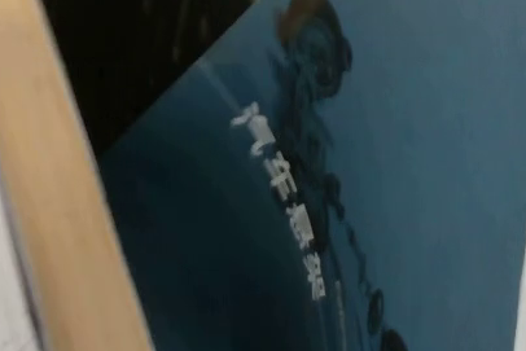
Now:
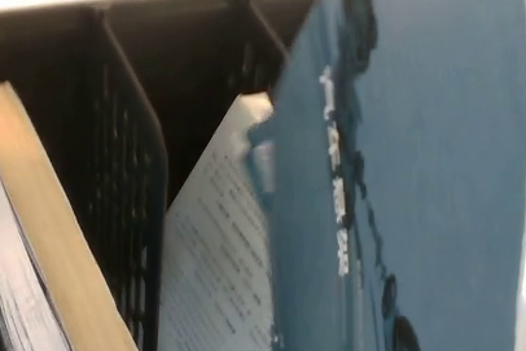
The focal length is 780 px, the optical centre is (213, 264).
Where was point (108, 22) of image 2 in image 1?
out of view
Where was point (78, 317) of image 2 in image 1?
out of view
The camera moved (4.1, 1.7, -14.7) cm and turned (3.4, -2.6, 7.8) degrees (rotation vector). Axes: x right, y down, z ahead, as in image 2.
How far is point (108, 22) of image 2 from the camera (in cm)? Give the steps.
Same point in image 1: out of view, so can't triangulate
Estimated depth ≈ 38.5 cm
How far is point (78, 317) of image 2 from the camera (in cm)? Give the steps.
Same point in image 1: out of view, so can't triangulate
Estimated depth ≈ 31.5 cm
